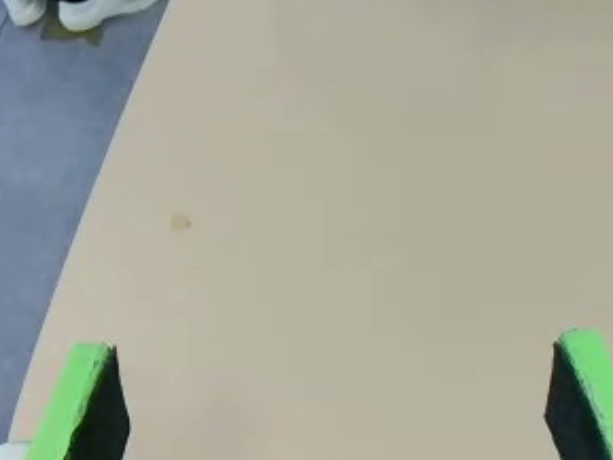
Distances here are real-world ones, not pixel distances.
**how far between the spot at (334,386) and the spot at (435,257)**
Roughly 13.6 centimetres.

**Checking: how far is the spot at (334,386) from my camera right now?**
Roughly 62.4 centimetres.

**Which is closer: the spot at (399,54), the spot at (96,71)?**
The spot at (399,54).

**What's the distance from my viewpoint to the spot at (73,37)?**
Roughly 190.3 centimetres.

**Check whether the spot at (357,113) lies at a greater depth than the spot at (83,170). Yes or no?**
No.

